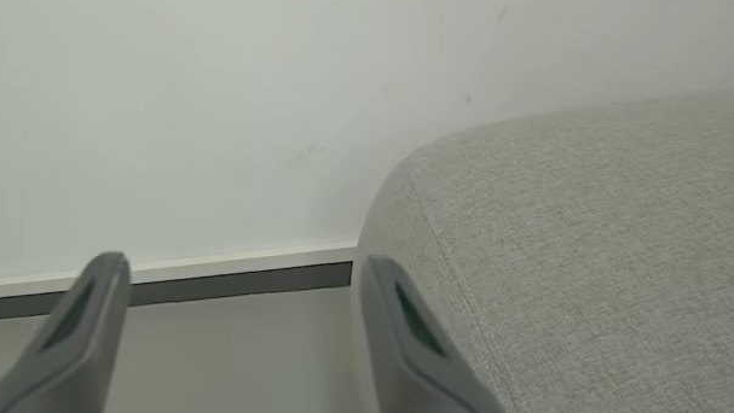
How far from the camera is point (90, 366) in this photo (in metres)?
0.076

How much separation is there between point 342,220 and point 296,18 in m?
0.261

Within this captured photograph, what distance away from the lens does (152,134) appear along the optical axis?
0.659 meters

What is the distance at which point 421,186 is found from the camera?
1.359ft

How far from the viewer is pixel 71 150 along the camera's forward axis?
0.649m

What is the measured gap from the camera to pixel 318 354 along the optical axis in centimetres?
71.5

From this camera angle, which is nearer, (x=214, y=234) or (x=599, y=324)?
(x=599, y=324)

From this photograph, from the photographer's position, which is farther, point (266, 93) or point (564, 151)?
point (266, 93)

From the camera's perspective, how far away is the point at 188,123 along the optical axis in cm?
66.0

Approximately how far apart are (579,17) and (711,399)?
52.8 centimetres

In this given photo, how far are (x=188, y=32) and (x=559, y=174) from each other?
1.371 feet

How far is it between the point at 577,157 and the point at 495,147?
0.178 feet

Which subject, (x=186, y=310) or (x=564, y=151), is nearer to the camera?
(x=564, y=151)

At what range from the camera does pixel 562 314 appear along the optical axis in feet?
0.936

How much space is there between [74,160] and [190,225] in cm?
16.4

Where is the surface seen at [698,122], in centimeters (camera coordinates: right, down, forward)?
(19.8, -5.1, 40.3)

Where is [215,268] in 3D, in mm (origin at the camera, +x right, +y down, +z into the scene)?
(-203, 82, 760)

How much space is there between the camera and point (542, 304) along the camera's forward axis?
294 millimetres

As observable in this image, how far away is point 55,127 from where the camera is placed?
2.073ft

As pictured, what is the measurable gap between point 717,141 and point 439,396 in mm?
357

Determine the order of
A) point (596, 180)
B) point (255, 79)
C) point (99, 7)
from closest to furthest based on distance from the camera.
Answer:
point (596, 180) < point (99, 7) < point (255, 79)

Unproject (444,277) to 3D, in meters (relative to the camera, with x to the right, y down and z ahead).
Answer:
(0.041, 0.040, 0.342)

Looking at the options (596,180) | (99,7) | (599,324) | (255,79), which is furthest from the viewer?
(255,79)
